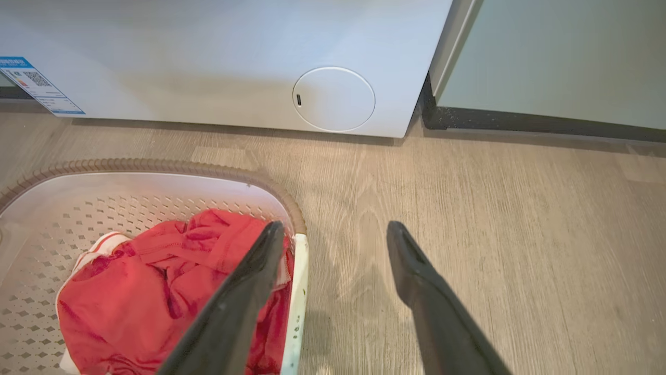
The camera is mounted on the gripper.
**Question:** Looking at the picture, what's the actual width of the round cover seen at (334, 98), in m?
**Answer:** 0.108 m.

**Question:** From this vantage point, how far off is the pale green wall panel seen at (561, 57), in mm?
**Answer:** 273 mm.

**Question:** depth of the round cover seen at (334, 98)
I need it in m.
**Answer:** 0.339 m.

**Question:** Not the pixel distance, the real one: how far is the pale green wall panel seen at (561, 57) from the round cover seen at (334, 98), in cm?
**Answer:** 26.3 cm.

